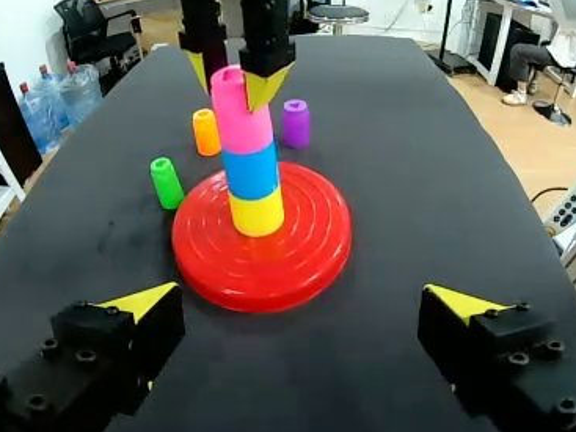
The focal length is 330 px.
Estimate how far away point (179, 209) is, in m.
0.311
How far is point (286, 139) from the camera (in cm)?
42.6
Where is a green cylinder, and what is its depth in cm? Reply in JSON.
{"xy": [164, 173], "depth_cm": 31.6}
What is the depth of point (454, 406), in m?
0.176
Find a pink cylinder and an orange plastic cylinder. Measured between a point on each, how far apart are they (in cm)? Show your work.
Pink cylinder: at (247, 131), depth ≈ 22.5 cm
Orange plastic cylinder: at (206, 126), depth ≈ 39.6 cm
Difference across the image ≈ 8.4 cm
Depth difference = 39.6 − 22.5 = 17.1 cm
Distance = √(difference across the image² + depth difference²) = √(8.4² + 17.1²) = 19.1 cm
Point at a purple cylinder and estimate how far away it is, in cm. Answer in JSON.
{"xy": [295, 129], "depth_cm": 41.1}
